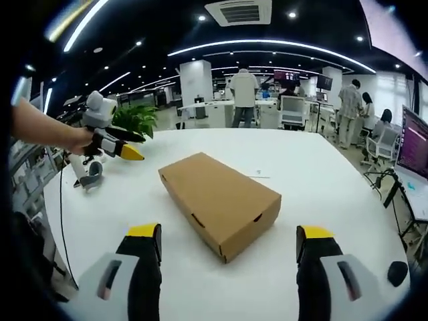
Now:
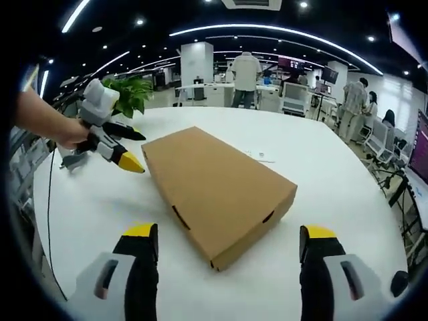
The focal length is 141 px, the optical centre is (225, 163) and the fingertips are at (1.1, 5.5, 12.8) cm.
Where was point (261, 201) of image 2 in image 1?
[252, 207]
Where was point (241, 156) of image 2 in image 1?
[236, 174]
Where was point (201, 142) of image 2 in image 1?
[206, 165]
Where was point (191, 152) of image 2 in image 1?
[200, 175]
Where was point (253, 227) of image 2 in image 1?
[248, 223]
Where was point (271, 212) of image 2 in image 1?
[259, 215]
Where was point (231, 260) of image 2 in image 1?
[236, 252]
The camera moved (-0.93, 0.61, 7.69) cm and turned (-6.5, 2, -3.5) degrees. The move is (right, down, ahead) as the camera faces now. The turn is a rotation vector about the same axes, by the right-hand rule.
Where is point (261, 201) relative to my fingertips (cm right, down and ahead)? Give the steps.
Same point in image 1: (252, 207)
Lens distortion: small
Corrected for the turn = (252, 207) rotated by (6.5, -2, 3.5) degrees = (244, 191)
Disparity in x = 244 - 261 = -17 px
Pixels from centre = 244 - 225 = 19 px
Depth = (focal length * move right - pixels from centre * move ahead) / disparity = (141 * (-0.93) - 19 * 7.69) / (-17) = (-131.13 - 146.11) / (-17) = -277.24 / (-17) = 16.3 cm
Right of the camera: about 4.3 cm
Down from the camera: about 4.7 cm
Offset = (right, down, depth) - fingertips = (4.3, 4.7, 16.3) - (1.1, 5.5, 12.8) = (3.2, -0.8, 3.5) cm
Is that point where the fingertips would close? no
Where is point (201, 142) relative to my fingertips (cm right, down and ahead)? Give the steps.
Same point in image 1: (206, 165)
Lens distortion: small
Corrected for the turn = (206, 165) rotated by (6.5, -2, 3.5) degrees = (201, 148)
Disparity in y = 148 - 142 = 6 px, too small to triangulate
Estimated depth: about 28.9 cm
Right of the camera = (x - centre x) * depth / focal length = (201 - 225) * 28.9 / 141 = -4.9 cm
Down from the camera = (y - centre y) * depth / focal length = (142 - 163) * 28.9 / 141 = -4.3 cm
Offset = (right, down, depth) - fingertips = (-4.9, -4.3, 28.9) - (1.1, 5.5, 12.8) = (-6.0, -9.8, 16.1) cm
Is that point where the fingertips would close? no
